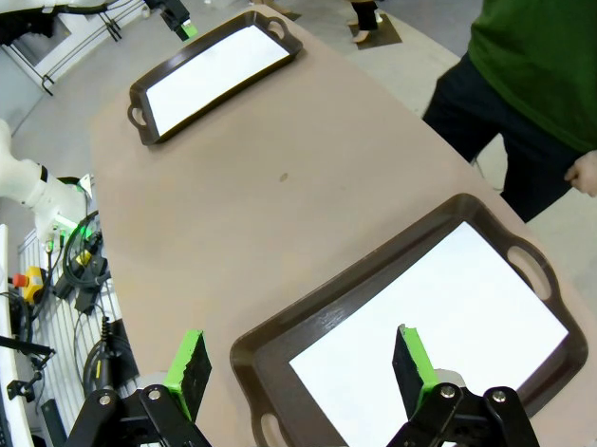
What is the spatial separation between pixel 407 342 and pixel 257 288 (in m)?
0.37

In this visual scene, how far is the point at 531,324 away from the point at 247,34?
0.83 meters

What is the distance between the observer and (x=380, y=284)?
422mm

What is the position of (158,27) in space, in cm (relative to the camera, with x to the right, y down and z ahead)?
(-150.3, -212.7, 308.2)

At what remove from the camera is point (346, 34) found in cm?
205.9

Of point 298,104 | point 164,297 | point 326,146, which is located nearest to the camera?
point 164,297

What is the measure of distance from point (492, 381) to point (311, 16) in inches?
102.89

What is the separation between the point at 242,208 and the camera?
1.768ft

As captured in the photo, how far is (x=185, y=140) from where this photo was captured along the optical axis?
650 mm

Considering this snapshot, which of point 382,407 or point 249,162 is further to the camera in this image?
point 249,162

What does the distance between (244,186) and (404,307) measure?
315mm

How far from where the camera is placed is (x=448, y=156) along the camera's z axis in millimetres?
482

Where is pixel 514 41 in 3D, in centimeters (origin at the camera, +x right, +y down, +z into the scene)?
(35.2, -30.1, 42.4)

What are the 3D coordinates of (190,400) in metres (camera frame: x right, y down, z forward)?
(-0.042, 0.068, 0.116)

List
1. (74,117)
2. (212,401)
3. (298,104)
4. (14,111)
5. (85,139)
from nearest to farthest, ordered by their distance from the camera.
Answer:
1. (212,401)
2. (298,104)
3. (85,139)
4. (74,117)
5. (14,111)

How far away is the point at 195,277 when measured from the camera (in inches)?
20.05

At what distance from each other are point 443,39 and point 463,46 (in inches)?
5.59

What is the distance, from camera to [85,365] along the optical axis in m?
0.63

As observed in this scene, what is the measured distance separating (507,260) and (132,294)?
1.888 feet

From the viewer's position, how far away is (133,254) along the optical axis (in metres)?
0.56

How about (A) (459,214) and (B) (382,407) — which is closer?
(B) (382,407)

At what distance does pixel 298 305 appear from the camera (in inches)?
16.67
